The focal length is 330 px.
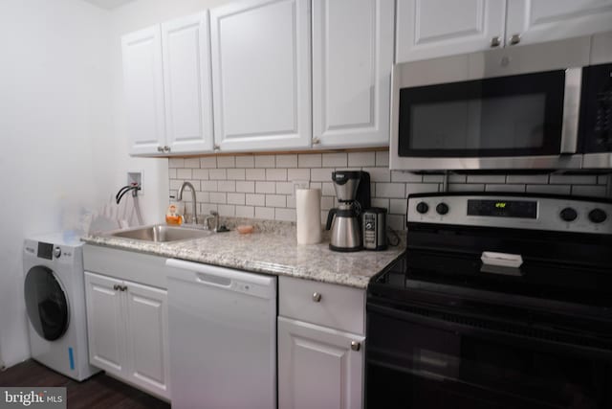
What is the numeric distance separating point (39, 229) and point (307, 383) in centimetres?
218

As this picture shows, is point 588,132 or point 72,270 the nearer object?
point 588,132

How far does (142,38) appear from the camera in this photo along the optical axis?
202 centimetres

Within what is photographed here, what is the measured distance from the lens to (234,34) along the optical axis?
1.69 metres

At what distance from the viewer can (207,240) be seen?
1.77m

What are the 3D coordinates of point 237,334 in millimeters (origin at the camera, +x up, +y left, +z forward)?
(-526, 276, 1352)

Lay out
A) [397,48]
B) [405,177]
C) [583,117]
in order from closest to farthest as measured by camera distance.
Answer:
1. [583,117]
2. [397,48]
3. [405,177]

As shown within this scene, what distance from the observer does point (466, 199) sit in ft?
4.45

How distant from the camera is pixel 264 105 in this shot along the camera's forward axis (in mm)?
1650

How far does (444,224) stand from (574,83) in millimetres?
632

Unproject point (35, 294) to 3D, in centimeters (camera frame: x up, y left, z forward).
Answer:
(-58, 173, 214)

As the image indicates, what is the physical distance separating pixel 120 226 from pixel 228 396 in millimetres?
1622

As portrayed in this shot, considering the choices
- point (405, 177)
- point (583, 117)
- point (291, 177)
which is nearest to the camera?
point (583, 117)

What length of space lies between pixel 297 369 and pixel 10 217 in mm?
2141

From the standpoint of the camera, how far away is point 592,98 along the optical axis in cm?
99

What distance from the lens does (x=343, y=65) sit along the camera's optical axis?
1440 millimetres

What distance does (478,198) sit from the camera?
52.7 inches

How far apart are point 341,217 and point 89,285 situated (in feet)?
5.12

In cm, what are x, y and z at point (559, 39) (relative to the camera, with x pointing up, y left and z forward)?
(52, -80, 105)

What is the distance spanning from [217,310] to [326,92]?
106cm

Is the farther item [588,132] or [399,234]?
[399,234]

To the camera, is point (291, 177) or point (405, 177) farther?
point (291, 177)

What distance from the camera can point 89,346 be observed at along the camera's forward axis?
6.66 feet
